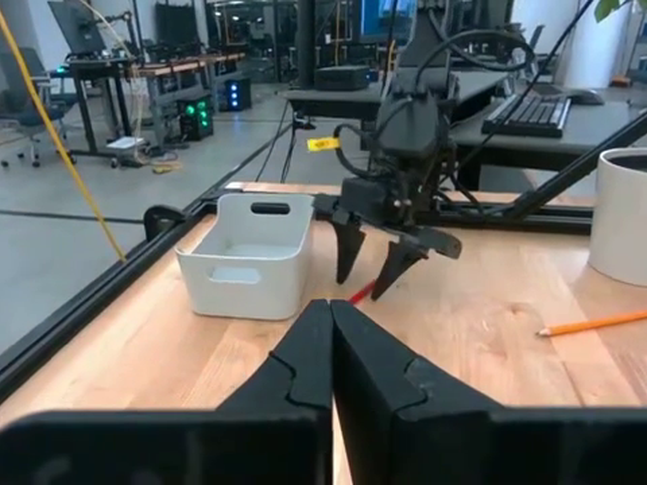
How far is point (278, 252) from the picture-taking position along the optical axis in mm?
627

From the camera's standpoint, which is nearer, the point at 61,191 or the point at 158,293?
the point at 158,293

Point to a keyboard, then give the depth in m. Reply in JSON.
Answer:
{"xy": [531, 115], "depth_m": 1.040}

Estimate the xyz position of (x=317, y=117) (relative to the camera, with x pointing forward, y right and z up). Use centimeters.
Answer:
(117.9, -1.8, 33.6)

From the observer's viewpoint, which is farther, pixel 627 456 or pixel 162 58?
pixel 162 58

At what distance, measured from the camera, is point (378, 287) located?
1.684 feet

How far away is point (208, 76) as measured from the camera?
513.4 centimetres

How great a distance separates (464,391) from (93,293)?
1.752ft

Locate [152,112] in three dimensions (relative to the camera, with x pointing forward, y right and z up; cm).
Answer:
(440.4, -177.1, 135.0)

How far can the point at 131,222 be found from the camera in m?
2.84

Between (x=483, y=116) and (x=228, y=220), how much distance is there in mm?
814

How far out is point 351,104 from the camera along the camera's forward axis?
1.10 metres

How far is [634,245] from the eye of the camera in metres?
0.52

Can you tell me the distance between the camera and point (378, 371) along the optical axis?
0.07m

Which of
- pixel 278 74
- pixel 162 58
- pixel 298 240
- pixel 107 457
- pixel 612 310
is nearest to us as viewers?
pixel 107 457

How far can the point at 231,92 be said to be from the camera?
17.781 feet

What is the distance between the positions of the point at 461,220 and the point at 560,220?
14.3cm

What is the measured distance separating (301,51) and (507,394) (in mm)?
1018
